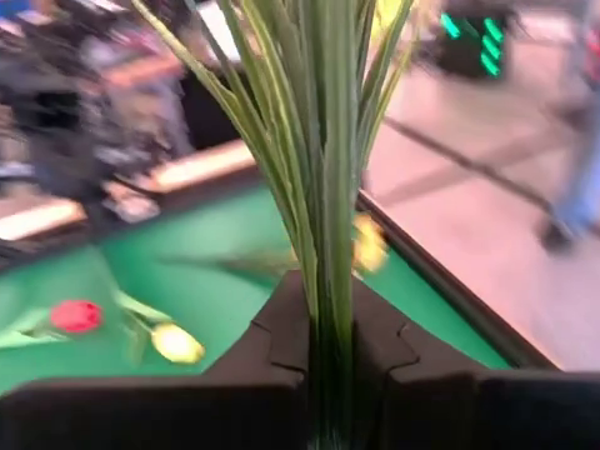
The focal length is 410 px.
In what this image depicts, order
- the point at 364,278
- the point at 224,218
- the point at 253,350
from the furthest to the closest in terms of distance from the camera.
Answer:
the point at 224,218 > the point at 364,278 > the point at 253,350

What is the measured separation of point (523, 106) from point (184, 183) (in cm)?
283.1

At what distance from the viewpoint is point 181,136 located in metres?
2.099

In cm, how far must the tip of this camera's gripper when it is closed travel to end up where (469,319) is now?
36.6

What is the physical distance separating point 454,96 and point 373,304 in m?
3.480

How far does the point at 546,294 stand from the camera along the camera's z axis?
1.566 m

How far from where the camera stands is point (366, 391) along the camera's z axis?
0.070m

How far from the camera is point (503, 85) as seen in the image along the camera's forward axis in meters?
3.218

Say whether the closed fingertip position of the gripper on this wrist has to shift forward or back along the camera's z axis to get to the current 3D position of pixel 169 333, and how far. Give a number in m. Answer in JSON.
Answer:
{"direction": "forward", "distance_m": 0.321}

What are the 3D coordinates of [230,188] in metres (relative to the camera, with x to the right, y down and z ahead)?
(-0.124, -0.065, 0.708)

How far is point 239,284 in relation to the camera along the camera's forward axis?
0.521m

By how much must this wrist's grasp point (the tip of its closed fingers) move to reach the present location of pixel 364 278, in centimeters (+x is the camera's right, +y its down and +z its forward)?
(7.4, 4.6, 38.7)

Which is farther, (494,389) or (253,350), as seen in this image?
(253,350)

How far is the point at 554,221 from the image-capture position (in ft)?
5.974

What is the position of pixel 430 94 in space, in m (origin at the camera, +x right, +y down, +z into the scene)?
(1.040, -1.051, 3.329)

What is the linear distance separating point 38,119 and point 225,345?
31.2cm

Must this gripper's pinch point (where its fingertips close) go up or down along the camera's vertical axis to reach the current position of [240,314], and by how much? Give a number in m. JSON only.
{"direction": "down", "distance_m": 0.088}

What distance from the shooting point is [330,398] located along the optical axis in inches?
3.35

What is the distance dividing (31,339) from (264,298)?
0.991 feet

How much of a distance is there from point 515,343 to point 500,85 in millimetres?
3350

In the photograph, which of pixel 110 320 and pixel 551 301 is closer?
pixel 110 320

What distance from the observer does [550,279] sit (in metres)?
1.623

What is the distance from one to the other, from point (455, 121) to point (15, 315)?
285.6 cm

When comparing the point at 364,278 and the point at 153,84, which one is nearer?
the point at 364,278

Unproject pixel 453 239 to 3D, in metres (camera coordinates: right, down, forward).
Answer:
(0.689, 0.065, 1.893)

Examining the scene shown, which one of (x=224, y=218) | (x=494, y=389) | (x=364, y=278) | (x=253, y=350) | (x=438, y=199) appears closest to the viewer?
(x=494, y=389)

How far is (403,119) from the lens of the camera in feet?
9.927
